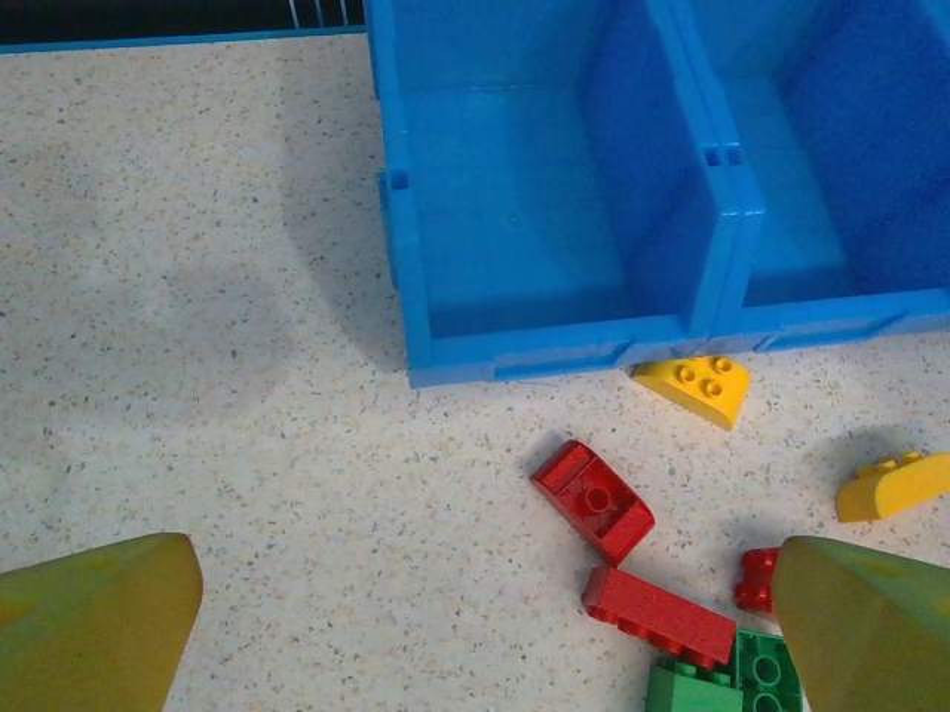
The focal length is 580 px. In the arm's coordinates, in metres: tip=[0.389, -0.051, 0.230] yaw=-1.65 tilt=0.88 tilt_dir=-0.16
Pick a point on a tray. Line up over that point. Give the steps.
Tray: pixel (512, 208)
Going straight down, the gripper lands at: (446, 588)
Error right in the image: about 0.037 m
Error up in the image: about 0.229 m
Image right, in the arm's axes = (cos(yaw), sin(yaw)) = (cos(-1.65), sin(-1.65)) = (-0.079, -0.997)
Image up, in the arm's axes = (-sin(yaw), cos(yaw)) = (0.997, -0.079)
Move = error right * image right + error up * image up = 0.037 * (-0.079, -0.997) + 0.229 * (0.997, -0.079) = (0.225, -0.055) m
Target = tip + move = (0.389, -0.051) + (0.225, -0.055) = (0.614, -0.106) m
Length of the move = sqrt(0.225^2 + (-0.055)^2) = 0.232 m
Lined up before the move (within 0.02 m)? 0.232 >= 0.02, so no
